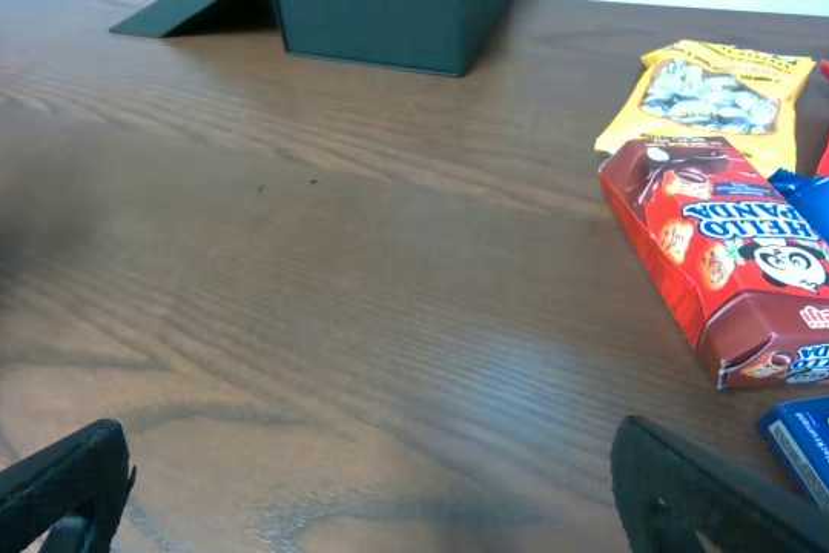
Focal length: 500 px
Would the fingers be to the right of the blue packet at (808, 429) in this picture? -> no
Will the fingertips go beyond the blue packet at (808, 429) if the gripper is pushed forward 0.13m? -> yes
